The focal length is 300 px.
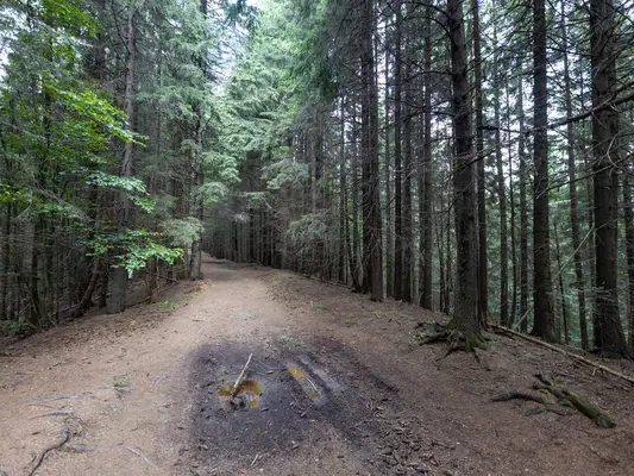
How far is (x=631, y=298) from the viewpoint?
7847mm

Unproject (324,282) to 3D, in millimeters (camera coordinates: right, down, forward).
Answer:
(341, 2154, 14342)

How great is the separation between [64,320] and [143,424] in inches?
372

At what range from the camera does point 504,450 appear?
354cm

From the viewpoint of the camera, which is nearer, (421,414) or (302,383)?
(421,414)

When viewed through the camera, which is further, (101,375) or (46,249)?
(46,249)

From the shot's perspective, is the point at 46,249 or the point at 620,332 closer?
the point at 620,332

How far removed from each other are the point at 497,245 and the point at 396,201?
11.3m

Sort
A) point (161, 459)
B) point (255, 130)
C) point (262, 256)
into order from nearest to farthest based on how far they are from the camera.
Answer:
point (161, 459), point (255, 130), point (262, 256)

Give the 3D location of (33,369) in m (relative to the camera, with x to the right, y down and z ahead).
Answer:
(-5.09, 2.36, 5.36)

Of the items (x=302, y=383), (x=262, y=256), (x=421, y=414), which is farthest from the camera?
(x=262, y=256)

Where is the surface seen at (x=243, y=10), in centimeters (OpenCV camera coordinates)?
(-200, -616, 807)

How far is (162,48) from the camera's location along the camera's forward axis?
35.5 feet

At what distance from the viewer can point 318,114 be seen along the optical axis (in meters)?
11.1

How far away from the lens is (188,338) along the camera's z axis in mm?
6930

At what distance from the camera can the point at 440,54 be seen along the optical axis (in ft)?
31.0

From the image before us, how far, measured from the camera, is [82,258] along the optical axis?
11.4m

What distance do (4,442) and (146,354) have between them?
116 inches

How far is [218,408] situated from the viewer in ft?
14.6

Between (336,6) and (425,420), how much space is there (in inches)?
371

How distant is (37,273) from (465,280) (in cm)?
1225

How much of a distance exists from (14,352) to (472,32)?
13.2 m

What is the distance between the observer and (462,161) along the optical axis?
5656 mm
